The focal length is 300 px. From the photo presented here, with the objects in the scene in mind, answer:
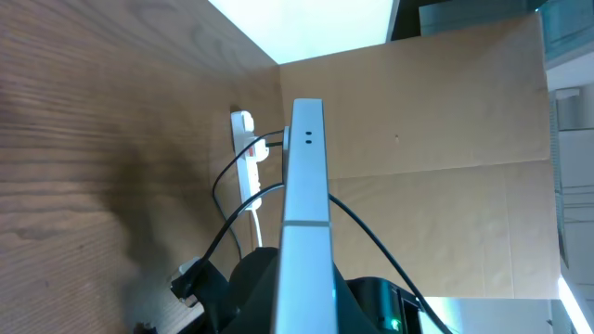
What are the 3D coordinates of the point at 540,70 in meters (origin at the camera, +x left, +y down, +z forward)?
(-0.669, -0.269, 0.827)

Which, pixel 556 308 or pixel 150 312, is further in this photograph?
pixel 556 308

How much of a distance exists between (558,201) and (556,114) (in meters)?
0.81

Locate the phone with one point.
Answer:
(306, 204)

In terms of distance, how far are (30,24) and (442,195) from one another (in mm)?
969

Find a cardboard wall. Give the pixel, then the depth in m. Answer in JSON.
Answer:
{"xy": [445, 111], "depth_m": 0.900}

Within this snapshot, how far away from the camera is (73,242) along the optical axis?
0.877 ft

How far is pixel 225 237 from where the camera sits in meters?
0.55

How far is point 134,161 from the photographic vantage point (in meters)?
0.35

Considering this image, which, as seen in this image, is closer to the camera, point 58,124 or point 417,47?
point 58,124

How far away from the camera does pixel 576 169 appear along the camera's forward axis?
2.71 meters

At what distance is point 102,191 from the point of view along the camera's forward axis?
0.986 ft

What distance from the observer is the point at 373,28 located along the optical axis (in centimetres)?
81.6

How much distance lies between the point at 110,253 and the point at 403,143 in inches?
32.96

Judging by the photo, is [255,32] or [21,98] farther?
[255,32]

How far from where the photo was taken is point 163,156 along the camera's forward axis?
1.310 ft

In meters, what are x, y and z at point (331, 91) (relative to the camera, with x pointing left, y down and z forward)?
(-0.106, -0.251, 0.990)

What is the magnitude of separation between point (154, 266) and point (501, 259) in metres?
0.96

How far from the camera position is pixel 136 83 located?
0.36 metres
